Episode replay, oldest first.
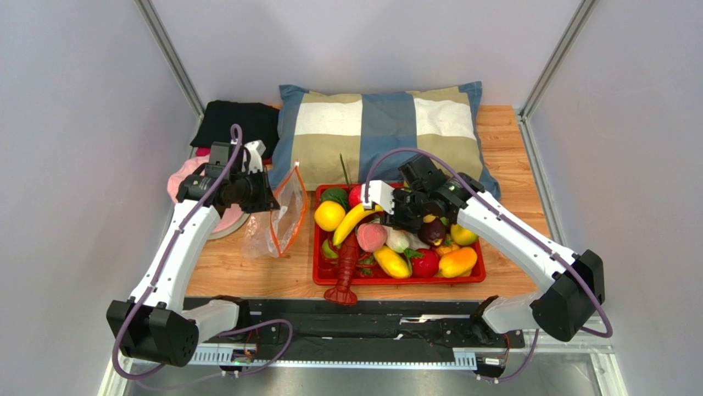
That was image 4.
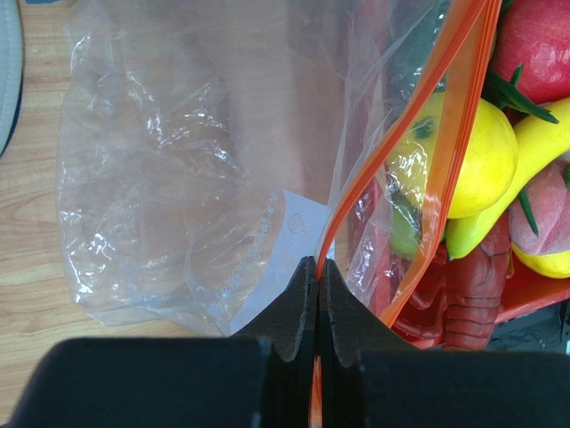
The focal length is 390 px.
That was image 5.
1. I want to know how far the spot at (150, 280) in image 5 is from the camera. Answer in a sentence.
The camera is separated from the spot at (150, 280) in image 5 by 32.0 cm.
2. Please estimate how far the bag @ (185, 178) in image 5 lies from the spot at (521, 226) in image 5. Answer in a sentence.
From the bag @ (185, 178) in image 5 to the spot at (521, 226) in image 5 it is 26.2 cm.
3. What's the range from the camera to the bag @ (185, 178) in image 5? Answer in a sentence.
Seen from the camera, the bag @ (185, 178) in image 5 lies at a depth of 30.4 cm.
